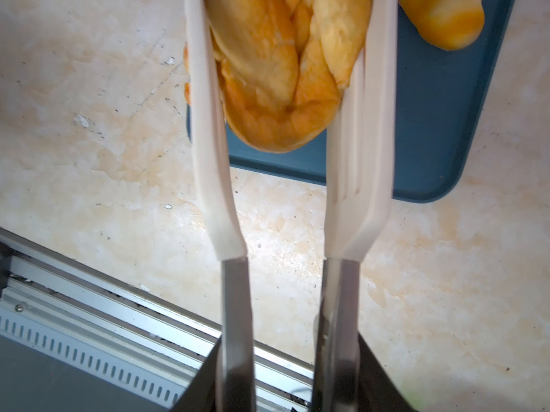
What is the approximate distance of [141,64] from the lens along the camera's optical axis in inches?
9.58

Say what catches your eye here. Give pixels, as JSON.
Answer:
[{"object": "golden bun", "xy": [273, 89]}]

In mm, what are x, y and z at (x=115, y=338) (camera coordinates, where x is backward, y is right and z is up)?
(-305, -200, -156)

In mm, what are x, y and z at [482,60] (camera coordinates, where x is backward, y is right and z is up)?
(-193, 184, 121)

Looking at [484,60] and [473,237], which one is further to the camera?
[473,237]

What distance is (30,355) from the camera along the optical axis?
32.8 cm

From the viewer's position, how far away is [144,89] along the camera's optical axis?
247mm

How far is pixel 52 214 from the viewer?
290mm

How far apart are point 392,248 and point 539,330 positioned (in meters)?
0.18

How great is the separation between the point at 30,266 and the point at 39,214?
0.07 m

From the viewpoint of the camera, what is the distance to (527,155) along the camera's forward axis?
0.678ft

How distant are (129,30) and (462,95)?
1.081ft

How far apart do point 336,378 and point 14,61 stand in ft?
1.33

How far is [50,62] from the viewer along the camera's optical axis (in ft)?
0.84

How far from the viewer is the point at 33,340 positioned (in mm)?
323

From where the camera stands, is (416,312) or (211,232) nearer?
(211,232)

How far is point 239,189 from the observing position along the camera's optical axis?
25.2 centimetres
